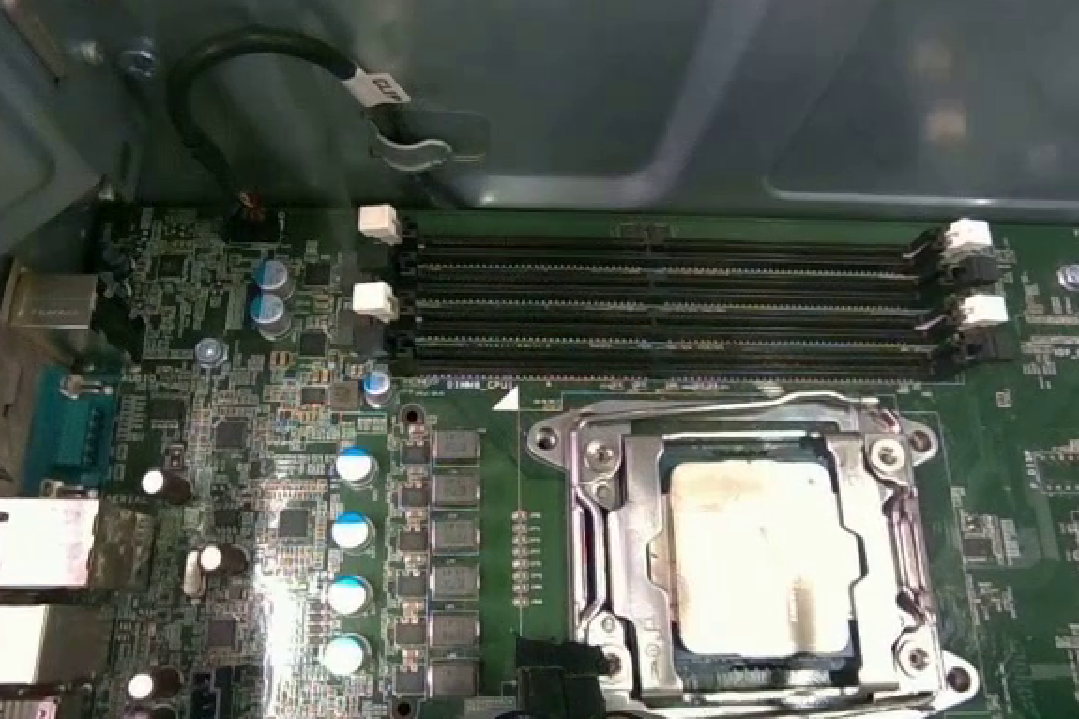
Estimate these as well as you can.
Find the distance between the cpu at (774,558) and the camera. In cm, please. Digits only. 17.0
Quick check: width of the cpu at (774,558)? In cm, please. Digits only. 4.6
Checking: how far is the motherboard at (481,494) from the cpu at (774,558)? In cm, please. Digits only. 6.9
